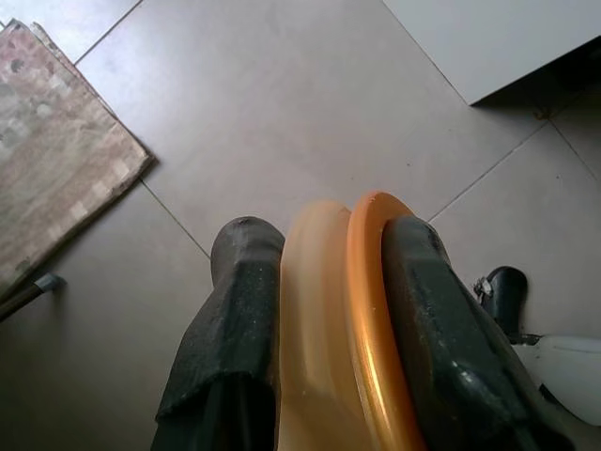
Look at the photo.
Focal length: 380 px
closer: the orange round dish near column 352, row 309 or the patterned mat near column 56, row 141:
The orange round dish
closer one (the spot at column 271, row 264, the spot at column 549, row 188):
The spot at column 271, row 264
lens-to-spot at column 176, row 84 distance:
0.62 metres
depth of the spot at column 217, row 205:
0.64 metres
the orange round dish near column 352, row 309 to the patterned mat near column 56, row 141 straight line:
0.71 metres
